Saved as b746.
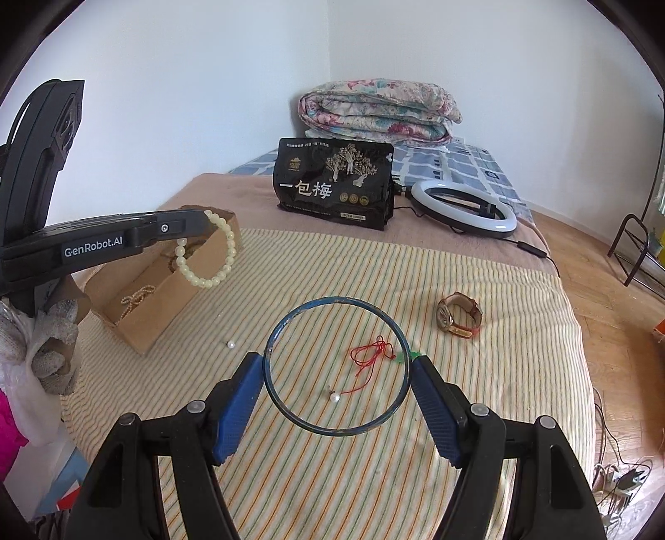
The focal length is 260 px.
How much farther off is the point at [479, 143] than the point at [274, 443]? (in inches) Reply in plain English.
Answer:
The depth gap between the point at [274, 443] and the farther point at [479, 143] is 42.3in.
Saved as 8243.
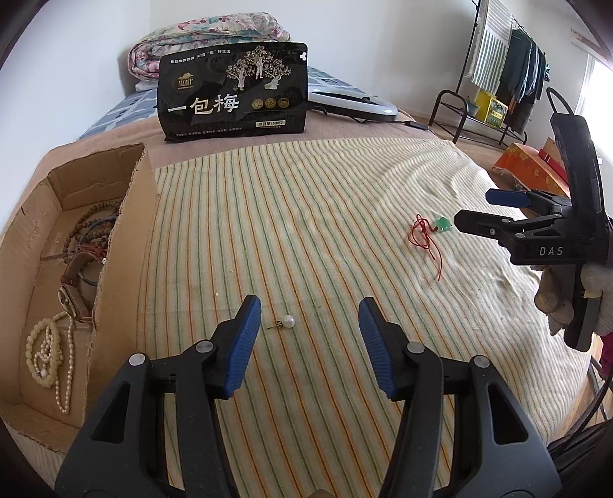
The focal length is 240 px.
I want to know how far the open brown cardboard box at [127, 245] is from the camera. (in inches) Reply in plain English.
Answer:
Seen from the camera, the open brown cardboard box at [127, 245] lies at a depth of 4.9in.
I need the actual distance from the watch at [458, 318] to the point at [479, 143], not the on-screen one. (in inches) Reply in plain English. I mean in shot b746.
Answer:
A straight line from the watch at [458, 318] to the point at [479, 143] would be 58.9in long.
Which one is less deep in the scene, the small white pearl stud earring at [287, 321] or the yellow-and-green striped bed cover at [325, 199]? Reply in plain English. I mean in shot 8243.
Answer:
Weighing the small white pearl stud earring at [287, 321] against the yellow-and-green striped bed cover at [325, 199] for camera distance, the nearer is the small white pearl stud earring.
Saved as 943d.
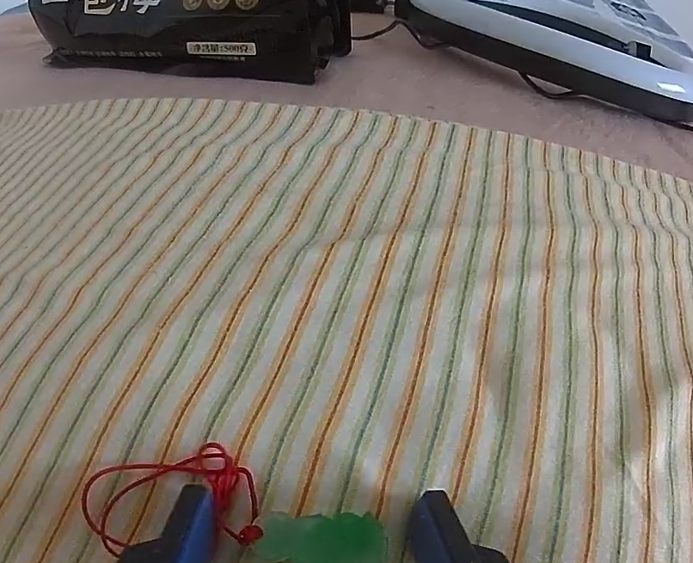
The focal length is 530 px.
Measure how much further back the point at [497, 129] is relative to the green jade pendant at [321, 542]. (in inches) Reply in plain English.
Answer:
In this image, the point at [497, 129] is behind the green jade pendant at [321, 542] by roughly 6.1in.
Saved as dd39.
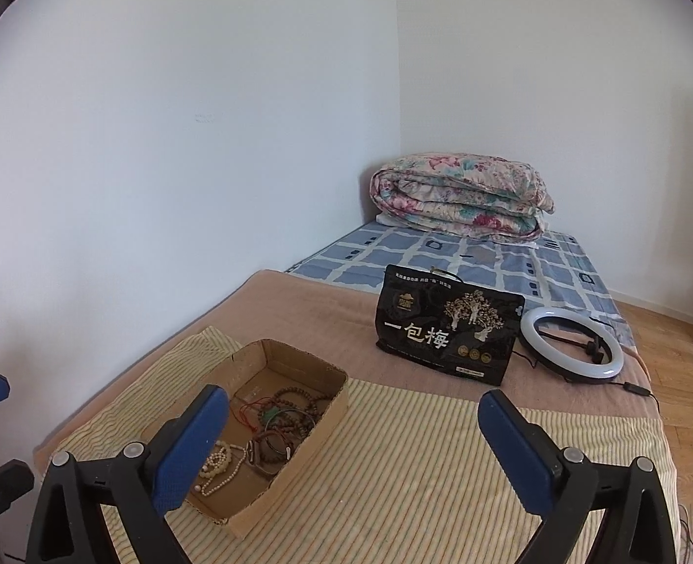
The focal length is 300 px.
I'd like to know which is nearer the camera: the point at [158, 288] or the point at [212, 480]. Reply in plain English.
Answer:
Between the point at [158, 288] and the point at [212, 480], the one more in the foreground is the point at [212, 480].
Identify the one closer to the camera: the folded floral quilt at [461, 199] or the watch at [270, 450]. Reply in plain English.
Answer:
Between the folded floral quilt at [461, 199] and the watch at [270, 450], the one that comes first in depth is the watch.
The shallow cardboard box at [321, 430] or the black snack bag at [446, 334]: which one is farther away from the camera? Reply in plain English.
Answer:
Comparing the shallow cardboard box at [321, 430] with the black snack bag at [446, 334], the object at greater depth is the black snack bag.
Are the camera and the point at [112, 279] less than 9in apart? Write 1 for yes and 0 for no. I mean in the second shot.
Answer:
1
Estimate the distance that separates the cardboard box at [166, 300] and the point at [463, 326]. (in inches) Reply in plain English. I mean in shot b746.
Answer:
The cardboard box at [166, 300] and the point at [463, 326] are 14.2in apart.
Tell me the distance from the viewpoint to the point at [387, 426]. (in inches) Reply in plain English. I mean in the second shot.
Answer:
The depth of the point at [387, 426] is 4.1in.
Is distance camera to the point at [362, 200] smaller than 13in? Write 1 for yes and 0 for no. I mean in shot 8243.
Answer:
1
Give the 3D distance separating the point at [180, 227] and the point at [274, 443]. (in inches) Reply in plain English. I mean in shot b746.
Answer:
The point at [274, 443] lies at a distance from the point at [180, 227] of about 7.6in.
